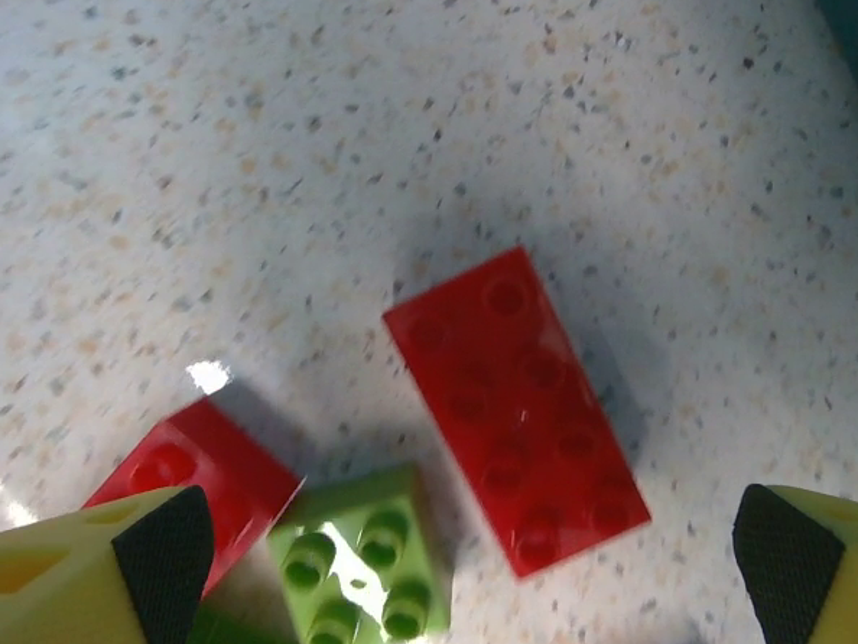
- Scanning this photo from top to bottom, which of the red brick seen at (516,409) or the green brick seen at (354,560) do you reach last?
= the green brick
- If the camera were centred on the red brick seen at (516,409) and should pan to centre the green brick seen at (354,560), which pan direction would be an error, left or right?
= right
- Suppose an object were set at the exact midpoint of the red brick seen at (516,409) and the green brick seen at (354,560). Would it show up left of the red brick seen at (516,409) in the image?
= yes
